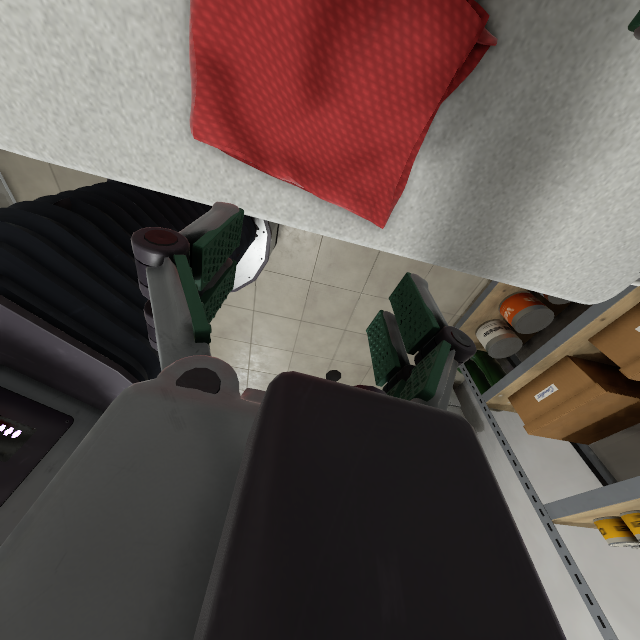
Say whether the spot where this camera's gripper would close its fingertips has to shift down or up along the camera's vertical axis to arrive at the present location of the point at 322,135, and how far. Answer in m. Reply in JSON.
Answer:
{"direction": "up", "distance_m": 0.147}

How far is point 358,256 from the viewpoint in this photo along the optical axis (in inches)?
47.71

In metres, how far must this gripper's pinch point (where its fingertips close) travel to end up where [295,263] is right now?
1.157

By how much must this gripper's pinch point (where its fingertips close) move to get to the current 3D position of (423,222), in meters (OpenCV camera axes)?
(0.117, -0.089, 0.123)

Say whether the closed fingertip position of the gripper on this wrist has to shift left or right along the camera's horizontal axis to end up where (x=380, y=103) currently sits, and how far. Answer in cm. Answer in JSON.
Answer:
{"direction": "right", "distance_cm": 5.3}

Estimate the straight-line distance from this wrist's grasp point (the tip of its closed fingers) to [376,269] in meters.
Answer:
1.188

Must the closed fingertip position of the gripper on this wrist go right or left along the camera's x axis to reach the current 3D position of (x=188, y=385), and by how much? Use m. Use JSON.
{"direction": "left", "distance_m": 0.023}

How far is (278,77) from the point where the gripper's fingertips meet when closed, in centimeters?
18.7

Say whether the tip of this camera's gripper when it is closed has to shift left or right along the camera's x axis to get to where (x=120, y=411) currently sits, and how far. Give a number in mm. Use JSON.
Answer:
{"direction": "left", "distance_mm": 30}

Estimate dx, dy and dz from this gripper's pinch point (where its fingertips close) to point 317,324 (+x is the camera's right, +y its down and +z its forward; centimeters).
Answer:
(-1.3, 4.8, 138.1)

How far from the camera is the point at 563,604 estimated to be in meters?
1.024

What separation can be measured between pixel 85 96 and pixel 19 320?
238 mm

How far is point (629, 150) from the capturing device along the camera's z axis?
0.212 m

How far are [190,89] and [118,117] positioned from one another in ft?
0.244

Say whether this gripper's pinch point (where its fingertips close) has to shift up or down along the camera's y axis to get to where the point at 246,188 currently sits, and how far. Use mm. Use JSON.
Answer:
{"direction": "up", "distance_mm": 118}

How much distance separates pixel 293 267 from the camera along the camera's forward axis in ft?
4.150

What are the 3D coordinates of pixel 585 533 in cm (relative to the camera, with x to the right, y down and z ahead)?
(113.6, 91.4, 100.4)

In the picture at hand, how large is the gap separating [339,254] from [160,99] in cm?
104.5

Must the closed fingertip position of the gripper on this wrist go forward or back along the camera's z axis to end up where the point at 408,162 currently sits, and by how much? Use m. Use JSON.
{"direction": "forward", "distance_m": 0.087}

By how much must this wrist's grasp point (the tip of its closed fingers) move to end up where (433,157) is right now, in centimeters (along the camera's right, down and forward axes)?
(11.0, -13.5, 8.6)
